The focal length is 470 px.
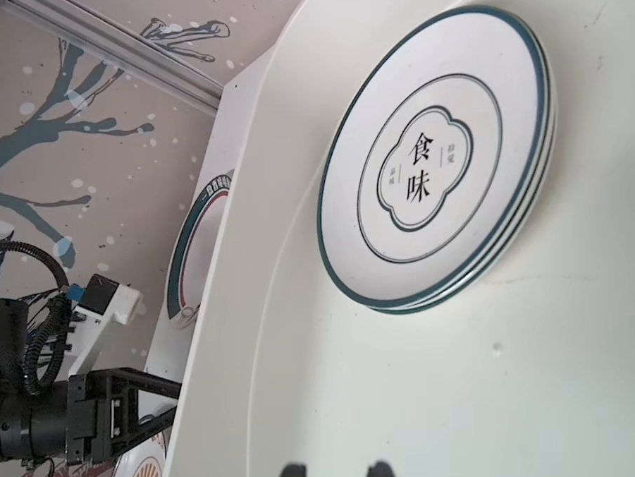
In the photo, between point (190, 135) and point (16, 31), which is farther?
point (190, 135)

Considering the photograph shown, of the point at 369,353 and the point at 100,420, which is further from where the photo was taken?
the point at 100,420

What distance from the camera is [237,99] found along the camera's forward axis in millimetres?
683

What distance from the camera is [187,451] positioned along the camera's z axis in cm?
28.3

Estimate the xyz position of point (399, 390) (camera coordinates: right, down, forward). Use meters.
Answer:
(0.047, 0.080, 0.272)

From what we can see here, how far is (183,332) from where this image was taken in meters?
0.59

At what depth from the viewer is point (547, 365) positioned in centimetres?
20.6

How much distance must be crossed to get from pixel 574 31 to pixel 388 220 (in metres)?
0.14

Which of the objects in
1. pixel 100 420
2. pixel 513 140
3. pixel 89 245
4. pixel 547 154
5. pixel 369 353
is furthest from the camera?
pixel 89 245

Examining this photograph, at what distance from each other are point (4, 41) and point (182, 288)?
0.41 meters

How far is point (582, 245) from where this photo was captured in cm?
21.0

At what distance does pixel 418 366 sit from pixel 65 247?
0.59 metres

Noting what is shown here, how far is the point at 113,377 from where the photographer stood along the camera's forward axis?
0.42 m

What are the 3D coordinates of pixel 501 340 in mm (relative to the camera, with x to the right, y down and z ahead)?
(89, 46, 228)

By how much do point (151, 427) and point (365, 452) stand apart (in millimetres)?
239

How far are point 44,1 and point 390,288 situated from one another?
0.67m

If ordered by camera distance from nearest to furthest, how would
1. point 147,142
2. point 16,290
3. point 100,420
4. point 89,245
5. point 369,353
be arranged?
point 369,353 < point 100,420 < point 16,290 < point 89,245 < point 147,142

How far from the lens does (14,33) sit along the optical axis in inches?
26.19

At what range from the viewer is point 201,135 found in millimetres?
808

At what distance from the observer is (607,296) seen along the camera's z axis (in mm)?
195

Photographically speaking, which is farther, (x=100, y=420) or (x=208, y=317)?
(x=100, y=420)

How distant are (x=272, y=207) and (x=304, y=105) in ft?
0.27

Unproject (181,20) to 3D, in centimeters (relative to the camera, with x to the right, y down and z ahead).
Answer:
(-19.0, -28.9, 66.5)
